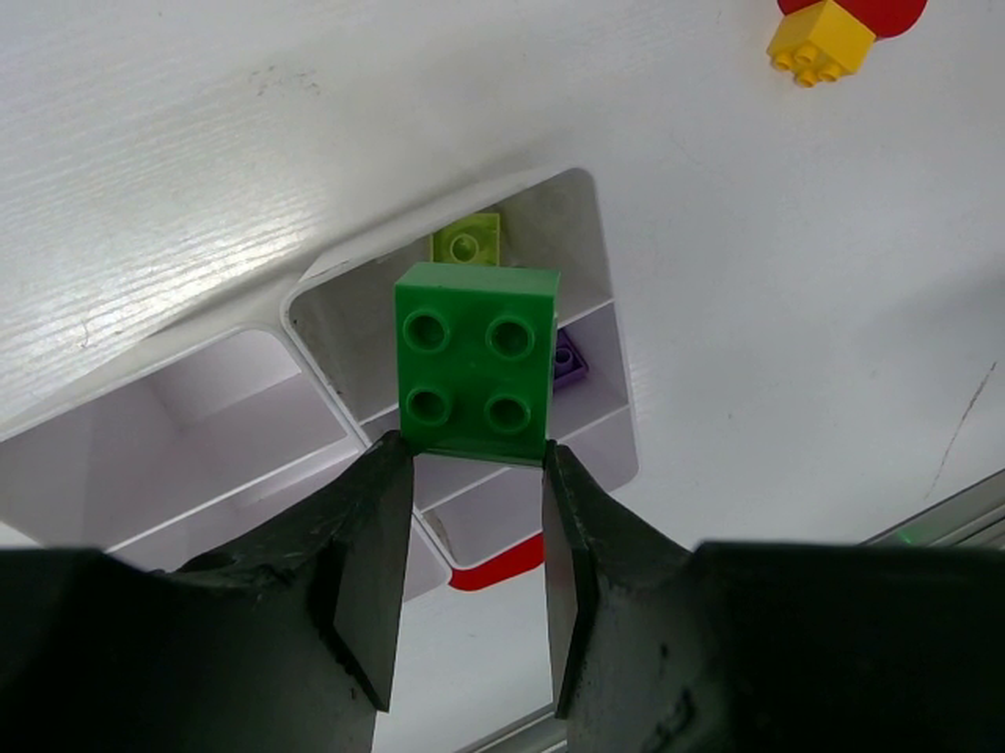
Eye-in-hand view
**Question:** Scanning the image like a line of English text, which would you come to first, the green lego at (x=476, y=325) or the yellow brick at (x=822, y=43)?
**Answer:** the green lego

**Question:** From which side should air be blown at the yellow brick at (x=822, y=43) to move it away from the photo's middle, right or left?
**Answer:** left

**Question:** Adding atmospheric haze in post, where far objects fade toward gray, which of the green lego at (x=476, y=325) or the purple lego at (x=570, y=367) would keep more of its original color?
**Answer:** the green lego

